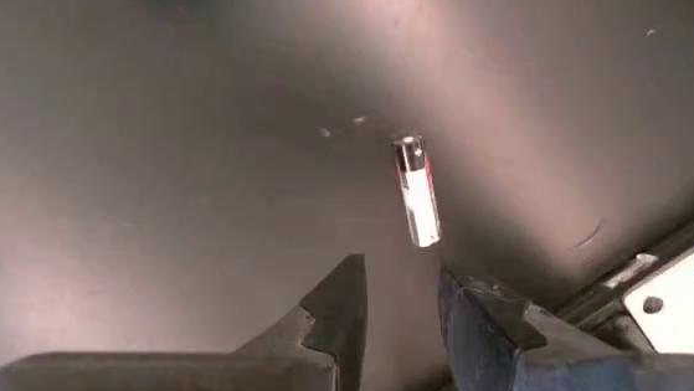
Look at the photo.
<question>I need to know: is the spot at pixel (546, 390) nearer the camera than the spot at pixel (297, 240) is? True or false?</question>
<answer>True.</answer>
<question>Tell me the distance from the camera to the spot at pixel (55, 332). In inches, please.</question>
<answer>8.3 inches.</answer>
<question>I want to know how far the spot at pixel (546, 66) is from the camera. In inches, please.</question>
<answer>7.2 inches.</answer>
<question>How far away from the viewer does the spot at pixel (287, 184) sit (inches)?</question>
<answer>7.6 inches.</answer>
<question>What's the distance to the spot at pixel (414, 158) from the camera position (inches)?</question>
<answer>7.5 inches.</answer>
